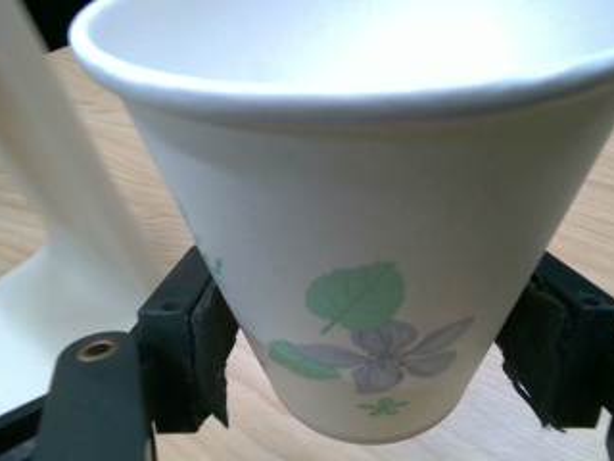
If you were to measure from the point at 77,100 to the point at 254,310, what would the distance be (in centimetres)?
43.7

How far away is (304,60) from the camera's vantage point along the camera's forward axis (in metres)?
0.083

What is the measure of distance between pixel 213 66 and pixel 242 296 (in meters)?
0.042

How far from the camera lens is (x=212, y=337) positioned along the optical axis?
77 mm

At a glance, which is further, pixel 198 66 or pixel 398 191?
pixel 198 66

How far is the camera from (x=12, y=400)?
18.6cm

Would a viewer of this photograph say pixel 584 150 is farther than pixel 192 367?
No

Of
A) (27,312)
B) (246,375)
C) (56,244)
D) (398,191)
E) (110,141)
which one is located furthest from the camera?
(110,141)

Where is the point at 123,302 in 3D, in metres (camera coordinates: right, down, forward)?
(-0.090, 0.035, 0.209)

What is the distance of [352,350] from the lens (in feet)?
0.204

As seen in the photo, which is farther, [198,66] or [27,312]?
[27,312]

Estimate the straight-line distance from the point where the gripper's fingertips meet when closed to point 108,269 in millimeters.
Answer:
147

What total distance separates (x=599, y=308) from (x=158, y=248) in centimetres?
23.8

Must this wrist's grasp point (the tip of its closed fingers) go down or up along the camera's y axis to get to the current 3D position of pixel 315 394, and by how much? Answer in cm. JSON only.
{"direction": "down", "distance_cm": 2.3}

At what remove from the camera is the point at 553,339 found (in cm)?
7.0

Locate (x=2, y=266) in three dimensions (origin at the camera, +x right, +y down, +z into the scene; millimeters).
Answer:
(-186, 22, 262)

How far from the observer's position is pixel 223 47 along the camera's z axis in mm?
76

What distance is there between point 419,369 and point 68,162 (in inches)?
5.58

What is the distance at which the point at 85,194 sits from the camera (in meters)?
0.164

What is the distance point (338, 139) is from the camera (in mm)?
36

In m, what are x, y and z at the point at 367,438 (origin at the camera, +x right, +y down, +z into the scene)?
(0.013, 0.043, 0.086)

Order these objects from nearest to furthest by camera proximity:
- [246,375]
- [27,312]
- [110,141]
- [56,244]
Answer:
[246,375] < [27,312] < [56,244] < [110,141]

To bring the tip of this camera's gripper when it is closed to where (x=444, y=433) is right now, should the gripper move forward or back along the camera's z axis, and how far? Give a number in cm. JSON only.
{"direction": "forward", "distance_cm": 5.4}

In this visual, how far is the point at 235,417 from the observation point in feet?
0.591

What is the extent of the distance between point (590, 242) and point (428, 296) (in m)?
0.226

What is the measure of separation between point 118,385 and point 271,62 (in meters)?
0.062

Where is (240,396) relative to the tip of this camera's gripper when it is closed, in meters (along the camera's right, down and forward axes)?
(-0.043, 0.067, 0.074)
